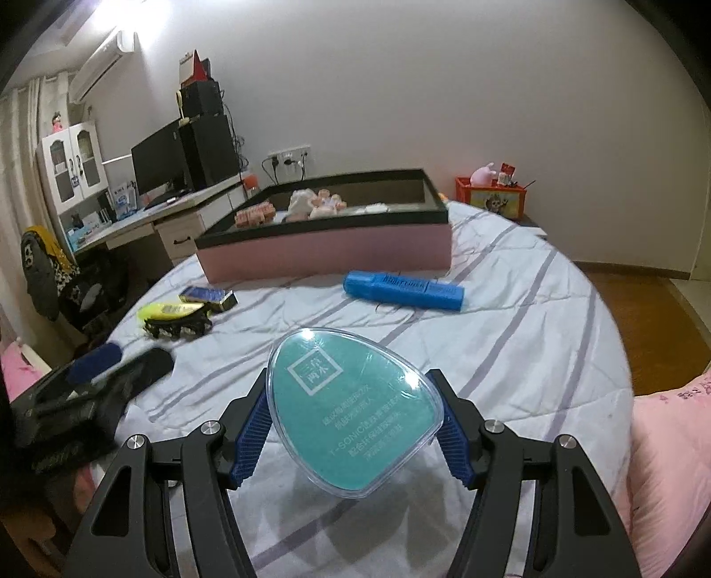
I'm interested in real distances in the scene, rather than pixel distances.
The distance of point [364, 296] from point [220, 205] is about 1.17 meters.
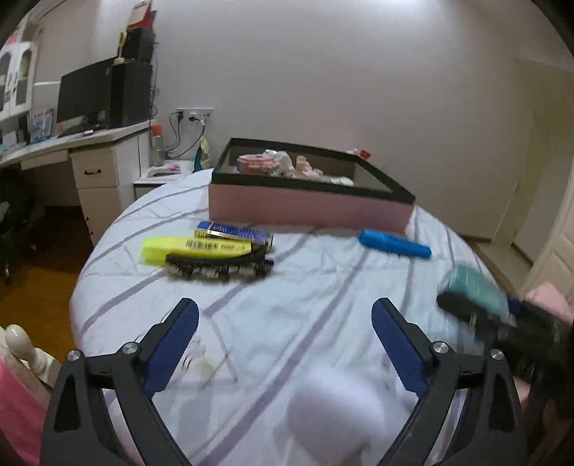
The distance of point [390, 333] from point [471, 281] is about 0.10 meters.
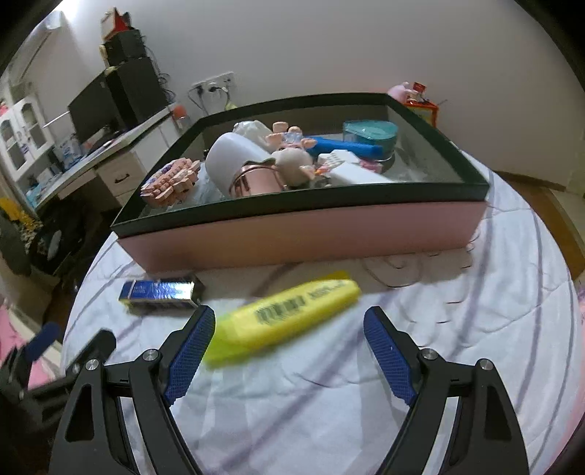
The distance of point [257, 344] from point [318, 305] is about 0.04 meters.
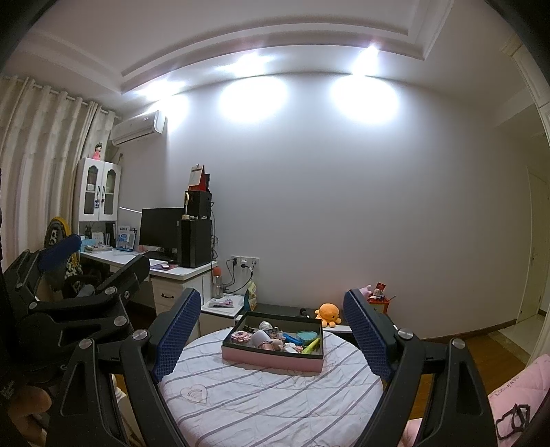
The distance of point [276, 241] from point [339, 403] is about 1.41 meters.
